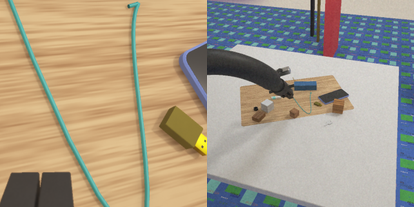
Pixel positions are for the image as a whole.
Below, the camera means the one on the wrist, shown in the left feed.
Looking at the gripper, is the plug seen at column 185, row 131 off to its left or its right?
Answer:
right
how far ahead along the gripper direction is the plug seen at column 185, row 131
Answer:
11.1 cm
